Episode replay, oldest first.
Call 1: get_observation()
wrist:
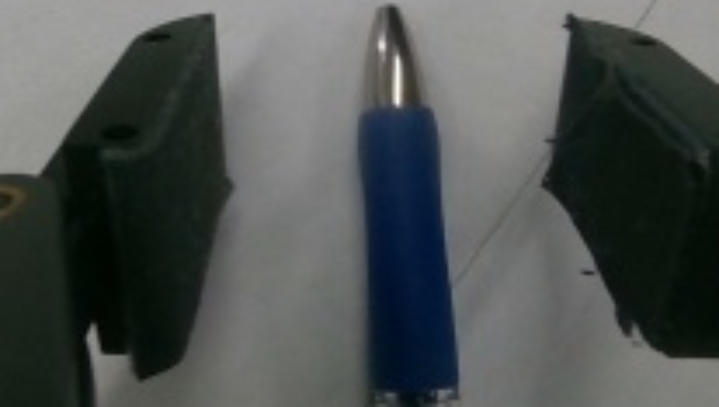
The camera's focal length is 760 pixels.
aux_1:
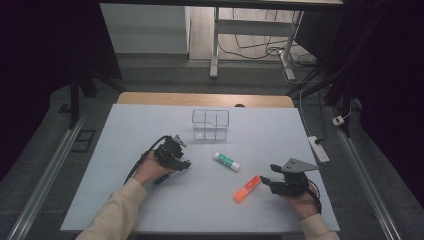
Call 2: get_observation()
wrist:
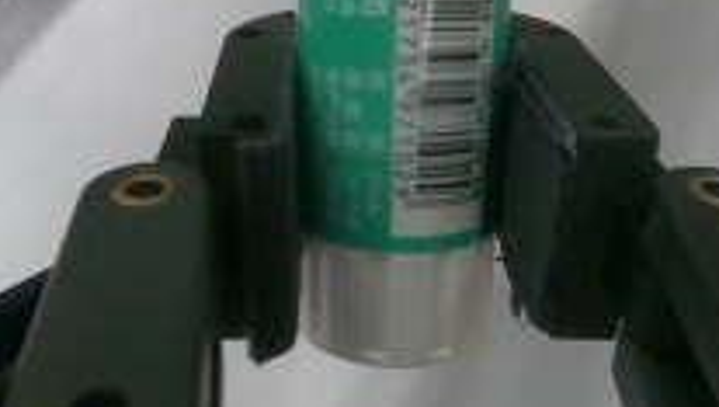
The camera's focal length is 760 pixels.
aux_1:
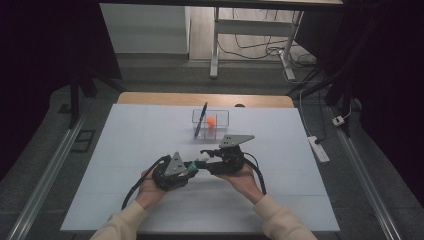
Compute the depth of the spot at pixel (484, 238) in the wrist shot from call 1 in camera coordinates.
It's about 11.4 cm away.

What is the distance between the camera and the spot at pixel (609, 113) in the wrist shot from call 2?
8.3 cm.

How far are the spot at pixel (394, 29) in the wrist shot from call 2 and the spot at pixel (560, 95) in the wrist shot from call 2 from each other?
Around 2.0 cm, point to point.

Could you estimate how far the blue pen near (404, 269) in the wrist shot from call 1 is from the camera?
Roughly 10.3 cm.

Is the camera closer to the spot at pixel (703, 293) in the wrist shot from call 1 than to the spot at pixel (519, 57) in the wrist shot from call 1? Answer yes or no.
yes

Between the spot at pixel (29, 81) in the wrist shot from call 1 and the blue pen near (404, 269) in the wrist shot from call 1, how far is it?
Somewhere around 6.3 cm.

